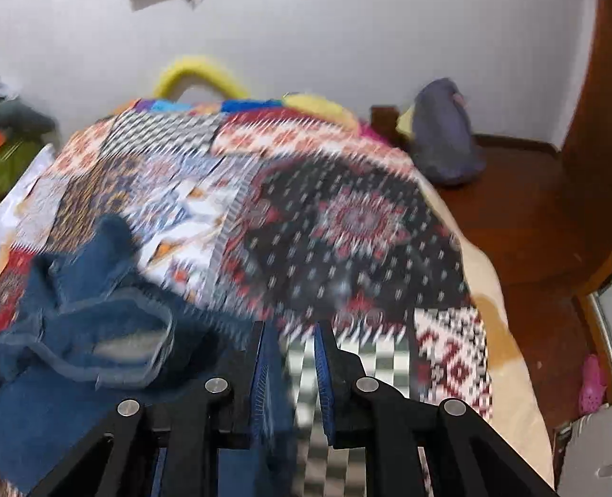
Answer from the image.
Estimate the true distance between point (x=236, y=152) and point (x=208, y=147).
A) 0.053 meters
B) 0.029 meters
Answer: A
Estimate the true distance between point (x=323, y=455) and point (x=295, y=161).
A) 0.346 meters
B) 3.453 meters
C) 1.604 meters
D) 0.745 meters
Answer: A
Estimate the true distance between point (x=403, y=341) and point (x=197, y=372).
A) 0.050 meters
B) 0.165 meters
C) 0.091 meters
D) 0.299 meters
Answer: B
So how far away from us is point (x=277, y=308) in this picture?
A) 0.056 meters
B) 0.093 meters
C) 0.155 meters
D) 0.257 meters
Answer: D
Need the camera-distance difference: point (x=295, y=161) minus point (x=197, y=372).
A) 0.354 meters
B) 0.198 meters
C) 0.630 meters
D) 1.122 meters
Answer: B
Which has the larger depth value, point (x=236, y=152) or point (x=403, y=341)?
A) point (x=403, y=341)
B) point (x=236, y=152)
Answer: B
